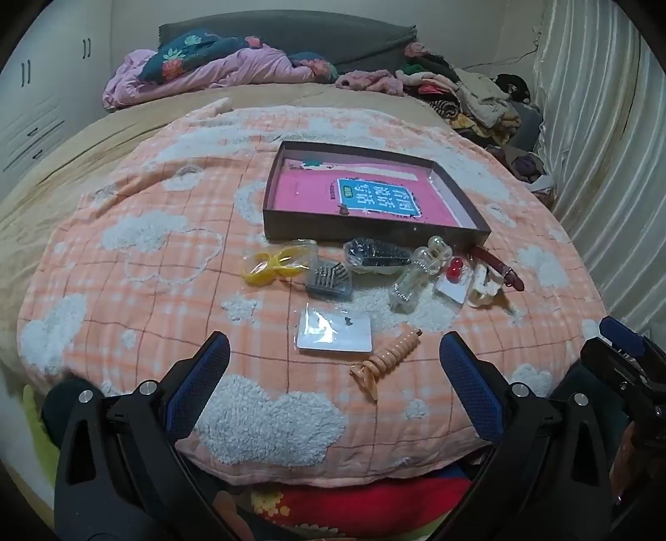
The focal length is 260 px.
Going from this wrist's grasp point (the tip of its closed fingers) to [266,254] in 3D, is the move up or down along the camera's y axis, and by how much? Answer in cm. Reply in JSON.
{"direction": "up", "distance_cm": 4.5}

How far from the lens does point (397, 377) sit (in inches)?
8.20

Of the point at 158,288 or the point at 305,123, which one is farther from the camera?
the point at 305,123

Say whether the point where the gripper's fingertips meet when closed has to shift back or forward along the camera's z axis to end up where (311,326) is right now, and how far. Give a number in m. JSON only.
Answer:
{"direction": "forward", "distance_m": 0.089}

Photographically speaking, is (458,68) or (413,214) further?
(458,68)

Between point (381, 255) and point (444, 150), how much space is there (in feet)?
1.89

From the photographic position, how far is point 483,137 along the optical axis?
144.9cm

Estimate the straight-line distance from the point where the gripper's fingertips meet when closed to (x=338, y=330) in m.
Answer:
0.09

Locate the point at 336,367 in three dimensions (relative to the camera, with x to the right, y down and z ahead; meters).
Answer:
(0.003, 0.088, 0.208)

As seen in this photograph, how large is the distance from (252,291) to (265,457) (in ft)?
0.52

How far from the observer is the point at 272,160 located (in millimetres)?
428

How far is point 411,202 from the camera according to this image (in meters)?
0.39

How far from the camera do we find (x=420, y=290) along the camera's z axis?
0.28m

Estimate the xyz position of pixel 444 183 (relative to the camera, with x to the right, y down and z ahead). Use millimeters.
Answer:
(208, -152, 429)

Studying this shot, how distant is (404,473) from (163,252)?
1.203 feet

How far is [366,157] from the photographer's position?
1.475 feet

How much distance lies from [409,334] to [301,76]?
155.3 cm

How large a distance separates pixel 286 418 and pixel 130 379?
0.15m

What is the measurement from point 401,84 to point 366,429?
5.600ft

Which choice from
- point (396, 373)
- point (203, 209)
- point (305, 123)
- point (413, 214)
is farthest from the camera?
point (305, 123)

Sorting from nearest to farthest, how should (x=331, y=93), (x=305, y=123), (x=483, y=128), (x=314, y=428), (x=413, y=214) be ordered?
(x=314, y=428) → (x=413, y=214) → (x=305, y=123) → (x=331, y=93) → (x=483, y=128)

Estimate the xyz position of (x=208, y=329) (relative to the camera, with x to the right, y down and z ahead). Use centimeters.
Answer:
(-11.3, 5.9, 21.0)

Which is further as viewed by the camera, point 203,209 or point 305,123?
point 305,123

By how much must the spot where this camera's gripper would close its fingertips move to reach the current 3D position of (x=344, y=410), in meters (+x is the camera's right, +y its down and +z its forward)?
(0.011, 0.087, 0.060)

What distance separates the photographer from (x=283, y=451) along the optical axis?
17.6 centimetres

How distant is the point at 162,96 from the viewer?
978 mm

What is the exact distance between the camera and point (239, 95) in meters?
0.91
